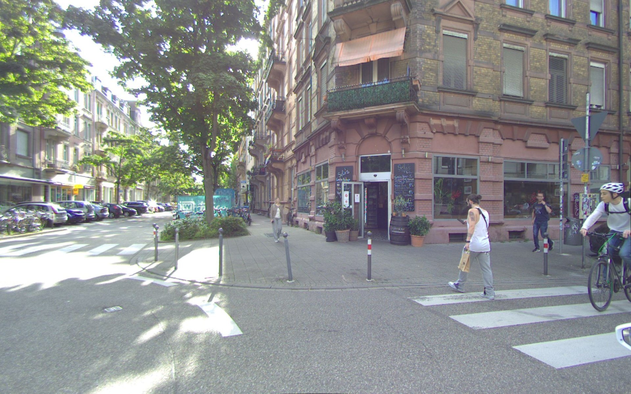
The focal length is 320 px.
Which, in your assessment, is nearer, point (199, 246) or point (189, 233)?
point (199, 246)

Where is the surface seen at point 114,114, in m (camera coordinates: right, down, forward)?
(-31.33, -12.62, 49.80)

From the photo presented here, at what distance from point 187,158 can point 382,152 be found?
95.5ft

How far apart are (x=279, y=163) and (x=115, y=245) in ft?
43.1

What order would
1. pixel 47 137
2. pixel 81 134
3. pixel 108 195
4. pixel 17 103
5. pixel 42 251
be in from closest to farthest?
pixel 42 251 → pixel 17 103 → pixel 47 137 → pixel 81 134 → pixel 108 195

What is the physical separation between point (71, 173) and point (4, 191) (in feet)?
24.7

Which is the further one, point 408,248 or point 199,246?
point 199,246

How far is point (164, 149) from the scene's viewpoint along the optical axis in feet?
116

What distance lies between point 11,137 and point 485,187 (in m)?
32.8

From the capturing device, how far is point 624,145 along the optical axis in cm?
1453

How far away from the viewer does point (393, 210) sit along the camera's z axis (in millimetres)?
10918

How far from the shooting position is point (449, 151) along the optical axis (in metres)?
11.7

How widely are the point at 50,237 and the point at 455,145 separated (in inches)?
659

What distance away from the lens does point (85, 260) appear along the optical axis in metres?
8.73

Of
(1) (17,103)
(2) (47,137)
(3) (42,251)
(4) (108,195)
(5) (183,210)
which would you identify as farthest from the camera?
(4) (108,195)

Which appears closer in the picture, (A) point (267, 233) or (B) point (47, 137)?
(A) point (267, 233)

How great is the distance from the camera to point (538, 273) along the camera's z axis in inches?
288

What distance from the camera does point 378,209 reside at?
15.8 meters

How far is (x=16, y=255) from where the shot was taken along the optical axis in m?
9.23

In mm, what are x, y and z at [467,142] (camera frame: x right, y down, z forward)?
(5548, -2039, 11996)

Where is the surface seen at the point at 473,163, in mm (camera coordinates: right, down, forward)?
(5833, -1296, 12108)

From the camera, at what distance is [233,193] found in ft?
119

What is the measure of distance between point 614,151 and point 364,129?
1178cm
